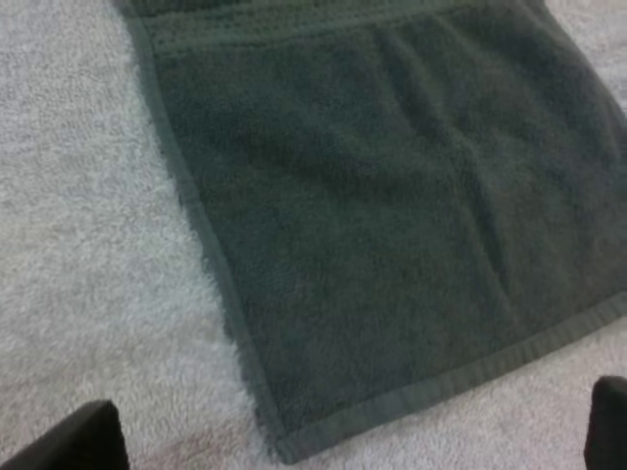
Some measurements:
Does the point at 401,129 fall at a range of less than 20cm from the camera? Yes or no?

No

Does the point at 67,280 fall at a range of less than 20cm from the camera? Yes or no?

No

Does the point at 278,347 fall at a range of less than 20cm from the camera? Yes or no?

No

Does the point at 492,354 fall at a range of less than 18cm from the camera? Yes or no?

No

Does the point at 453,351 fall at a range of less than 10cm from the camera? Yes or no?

No

